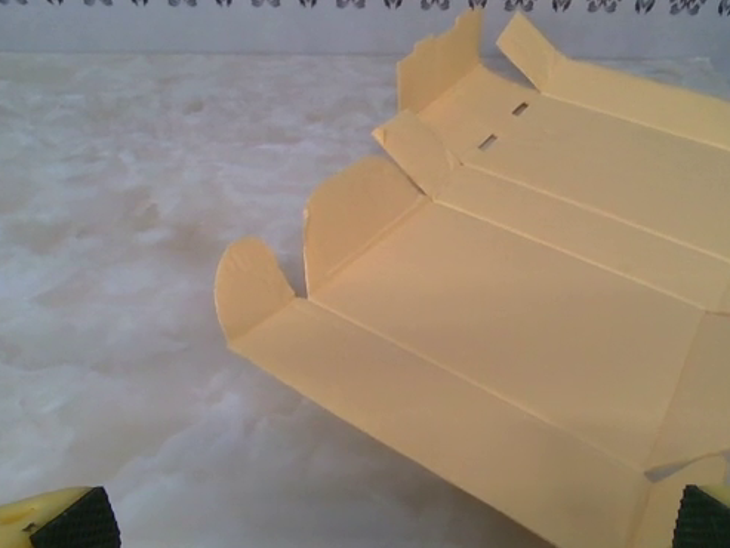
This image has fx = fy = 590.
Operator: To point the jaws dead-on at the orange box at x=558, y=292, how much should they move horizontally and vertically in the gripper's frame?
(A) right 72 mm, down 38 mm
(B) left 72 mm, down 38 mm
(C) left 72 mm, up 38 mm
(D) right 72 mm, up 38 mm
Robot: A
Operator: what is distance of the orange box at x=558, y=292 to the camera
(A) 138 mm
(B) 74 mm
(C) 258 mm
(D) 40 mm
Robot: C
